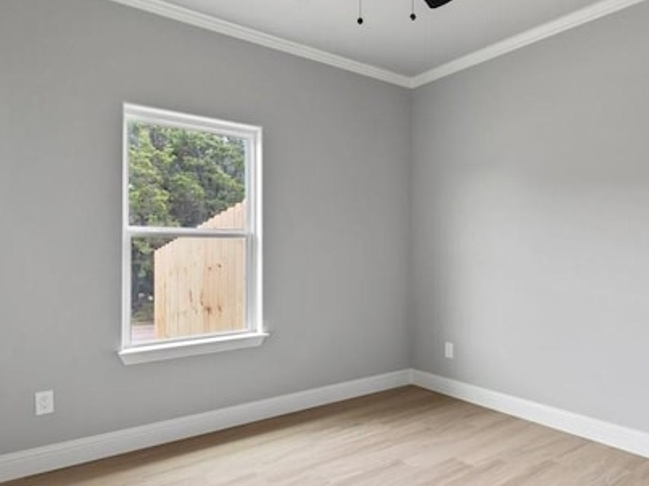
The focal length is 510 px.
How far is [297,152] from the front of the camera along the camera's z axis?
3.79m

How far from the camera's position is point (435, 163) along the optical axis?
13.8 ft

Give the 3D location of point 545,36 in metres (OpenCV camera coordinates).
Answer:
(1.49, -1.40, 3.38)

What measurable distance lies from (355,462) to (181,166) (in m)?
2.11

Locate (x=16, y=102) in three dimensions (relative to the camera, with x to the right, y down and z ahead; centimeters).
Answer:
(-159, -73, 278)

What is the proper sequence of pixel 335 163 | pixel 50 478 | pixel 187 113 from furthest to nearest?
pixel 335 163 > pixel 187 113 > pixel 50 478

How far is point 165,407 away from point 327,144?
217 cm

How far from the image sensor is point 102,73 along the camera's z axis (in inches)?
119

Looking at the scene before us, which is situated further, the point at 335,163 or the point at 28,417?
the point at 335,163

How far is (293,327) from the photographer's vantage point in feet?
12.3

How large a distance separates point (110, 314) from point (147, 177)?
85 cm

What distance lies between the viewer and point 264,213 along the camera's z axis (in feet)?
11.9

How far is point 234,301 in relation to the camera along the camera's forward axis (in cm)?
360

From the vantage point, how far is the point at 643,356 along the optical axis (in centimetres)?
286

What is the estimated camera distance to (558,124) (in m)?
3.33

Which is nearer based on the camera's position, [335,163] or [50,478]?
[50,478]

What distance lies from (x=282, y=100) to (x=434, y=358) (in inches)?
93.4

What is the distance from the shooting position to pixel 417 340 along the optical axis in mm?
4350

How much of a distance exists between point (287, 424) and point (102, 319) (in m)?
1.37

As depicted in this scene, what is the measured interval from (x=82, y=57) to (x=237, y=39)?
101cm

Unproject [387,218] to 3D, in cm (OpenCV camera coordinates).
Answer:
(54, -21, 429)

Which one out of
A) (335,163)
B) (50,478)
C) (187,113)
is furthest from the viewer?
(335,163)

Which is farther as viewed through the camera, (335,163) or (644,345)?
(335,163)
